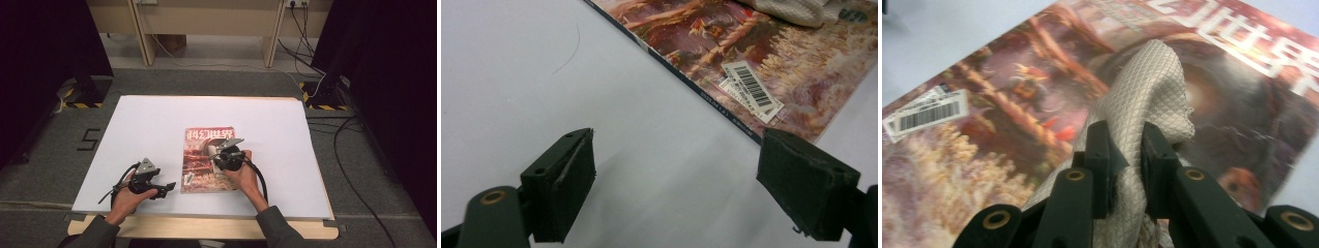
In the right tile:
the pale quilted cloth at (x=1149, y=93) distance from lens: 9 centimetres
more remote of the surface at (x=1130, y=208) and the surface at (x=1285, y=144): the surface at (x=1285, y=144)
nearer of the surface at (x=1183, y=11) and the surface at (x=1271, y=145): the surface at (x=1271, y=145)
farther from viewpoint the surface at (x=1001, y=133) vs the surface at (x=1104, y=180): the surface at (x=1001, y=133)
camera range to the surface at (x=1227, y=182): 11 centimetres
